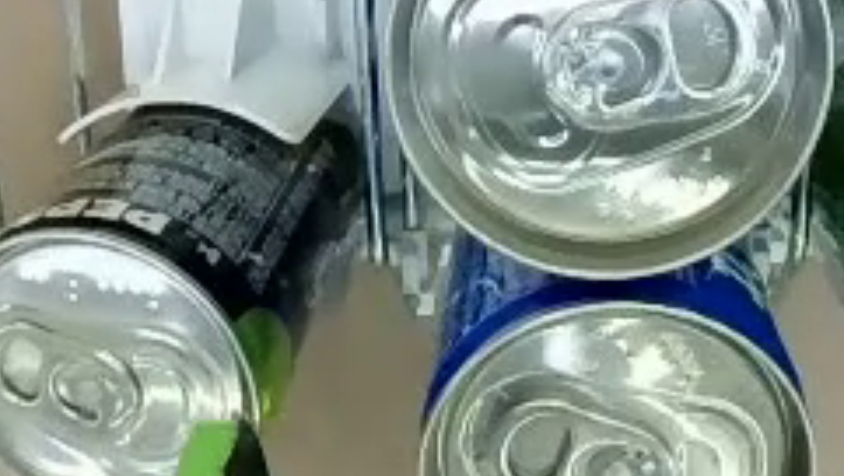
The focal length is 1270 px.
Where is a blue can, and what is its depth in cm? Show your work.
Position in the image: (611, 50)
Endpoints: (386, 56), (831, 56)
Size in the image = 831 − 386 = 445 px
Actual size ≈ 5.0 cm
Depth = focal length × actual size ÷ size in the image = 1270 × 5.0 ÷ 445 = 14.3 cm
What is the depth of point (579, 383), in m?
0.153
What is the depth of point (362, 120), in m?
0.283
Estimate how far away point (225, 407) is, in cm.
17.5
